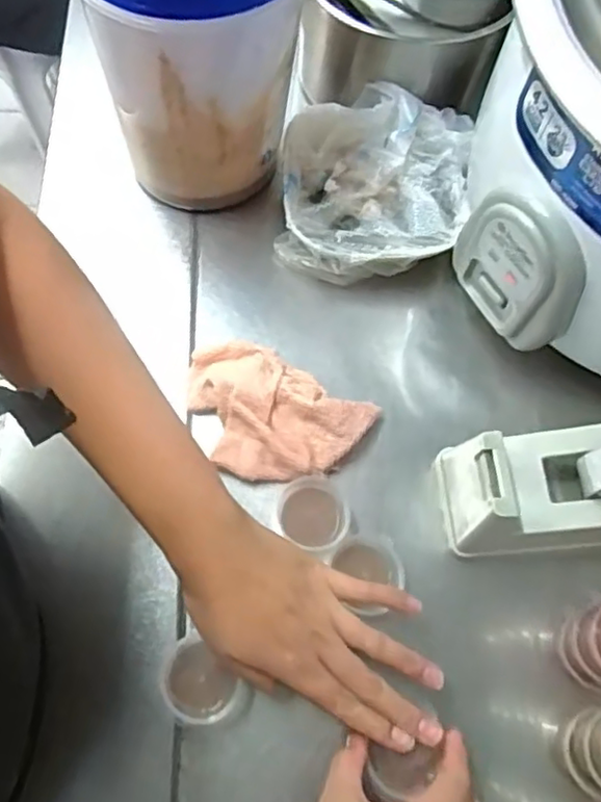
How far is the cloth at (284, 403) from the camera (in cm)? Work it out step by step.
Endpoints: (187, 410), (381, 410)
Actual size ≈ 14.7 cm
Apparent size = 381 − 187 = 194 px
Focal length ≈ 660 px
Depth = focal length × actual size ÷ apparent size = 660 × 14.7 ÷ 194 = 50.0 cm
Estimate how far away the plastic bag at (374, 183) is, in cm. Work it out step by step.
Endpoints: (373, 83), (373, 277)
Actual size ≈ 16.5 cm
Apparent size = 277 − 83 = 194 px
Depth = focal length × actual size ÷ apparent size = 660 × 16.5 ÷ 194 = 56.1 cm
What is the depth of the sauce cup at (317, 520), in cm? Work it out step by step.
Endpoints: (317, 475), (317, 555)
Actual size ≈ 5.8 cm
Apparent size = 555 − 475 = 80 px
Depth = focal length × actual size ÷ apparent size = 660 × 5.8 ÷ 80 = 47.9 cm
